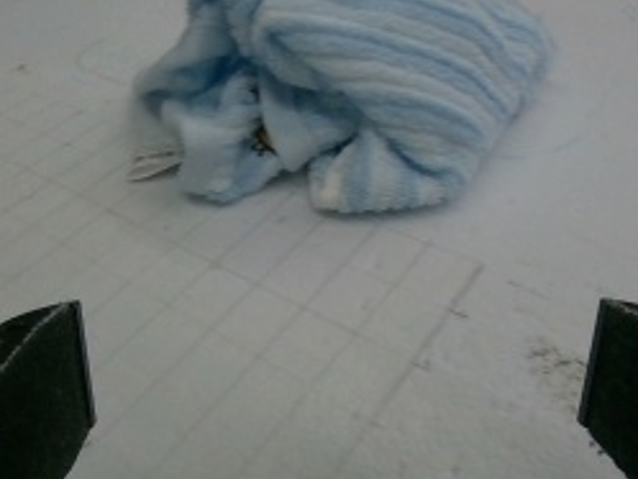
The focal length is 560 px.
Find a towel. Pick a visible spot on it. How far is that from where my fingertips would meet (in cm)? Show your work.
Where the fingertips would meet: at (319, 347), depth: about 11.2 cm
Towel: at (362, 96), depth: about 19.1 cm
Forward = object depth - fingertip depth = 19.1 - 11.2 = 7.9 cm
Right of the fingertips: about 2.1 cm
Down from the fingertips: about -8.1 cm
Distance = sqrt(forward^2 + right^2 + down^2) = sqrt(7.9^2 + 2.1^2 + (-8.1)^2) = 11.5 cm
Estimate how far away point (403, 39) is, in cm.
19.1
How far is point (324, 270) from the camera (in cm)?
19.2
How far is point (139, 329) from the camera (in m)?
0.181
